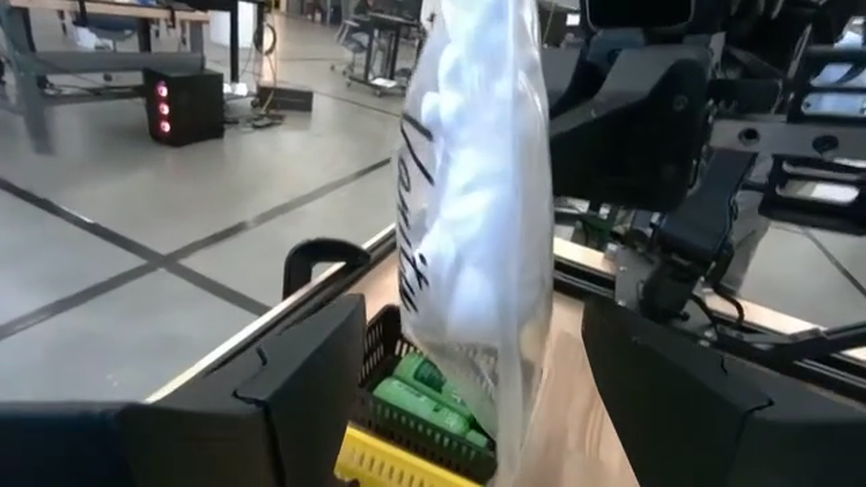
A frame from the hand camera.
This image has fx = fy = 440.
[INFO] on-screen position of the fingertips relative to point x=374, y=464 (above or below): above
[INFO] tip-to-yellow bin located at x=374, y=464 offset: left 5.1 cm / down 17.7 cm / forward 12.5 cm
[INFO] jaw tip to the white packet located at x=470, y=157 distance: 4.6 cm
